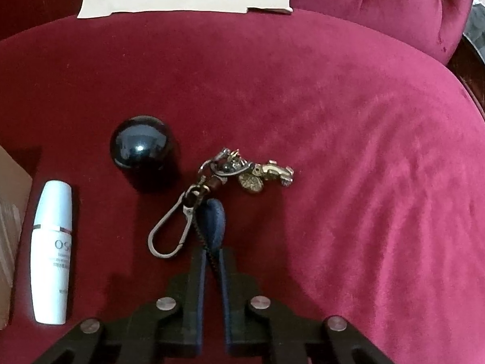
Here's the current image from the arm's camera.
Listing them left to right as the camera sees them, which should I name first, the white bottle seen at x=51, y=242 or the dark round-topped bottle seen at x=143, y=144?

the white bottle

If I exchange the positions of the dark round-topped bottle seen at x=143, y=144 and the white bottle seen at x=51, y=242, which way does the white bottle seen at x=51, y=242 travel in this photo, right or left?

right

